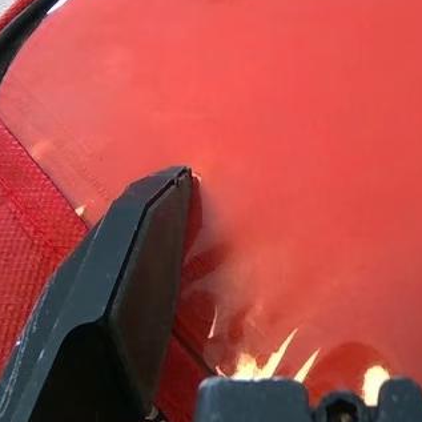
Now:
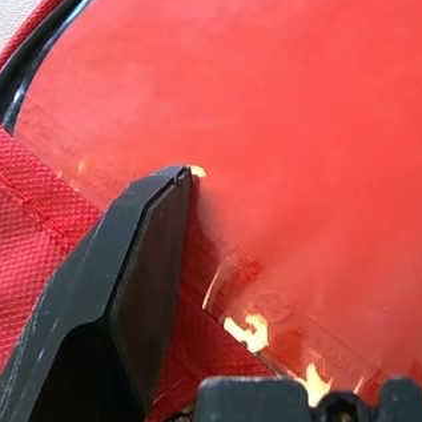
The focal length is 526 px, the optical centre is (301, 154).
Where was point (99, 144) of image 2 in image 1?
[72, 125]
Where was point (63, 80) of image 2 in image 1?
[48, 58]
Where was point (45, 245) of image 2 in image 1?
[4, 219]
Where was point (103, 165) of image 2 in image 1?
[73, 147]
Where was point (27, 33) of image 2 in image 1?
[20, 8]
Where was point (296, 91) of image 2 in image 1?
[273, 92]
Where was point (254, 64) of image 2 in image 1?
[236, 61]
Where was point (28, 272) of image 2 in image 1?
out of view
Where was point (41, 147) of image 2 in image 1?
[18, 122]
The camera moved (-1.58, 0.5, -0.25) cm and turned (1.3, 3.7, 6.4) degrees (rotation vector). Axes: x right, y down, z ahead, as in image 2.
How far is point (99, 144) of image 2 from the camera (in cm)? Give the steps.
Match in image 1: (72, 125)
Lens distortion: small
With the camera's turn undone = (72, 125) rotated by (-1.3, -3.7, -6.4) degrees = (29, 165)
Disparity in x = 29 - 99 = -70 px
Pixels from centre = 29 - 301 = -272 px
Depth = (focal length * move right - pixels from centre * move ahead) / disparity = (526 * (-1.58) - (-272) * (-0.25)) / (-70) = (-831.08 - 68) / (-70) = -899.08 / (-70) = 12.8 cm
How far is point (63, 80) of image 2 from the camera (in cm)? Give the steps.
Match in image 1: (48, 58)
Lens distortion: small
With the camera's turn undone = (48, 58) rotated by (-1.3, -3.7, -6.4) degrees = (-3, 99)
Disparity in x = -3 - 63 = -66 px
Pixels from centre = -3 - 301 = -304 px
Depth = (focal length * move right - pixels from centre * move ahead) / disparity = (526 * (-1.58) - (-304) * (-0.25)) / (-66) = (-831.08 - 76) / (-66) = -907.08 / (-66) = 13.7 cm
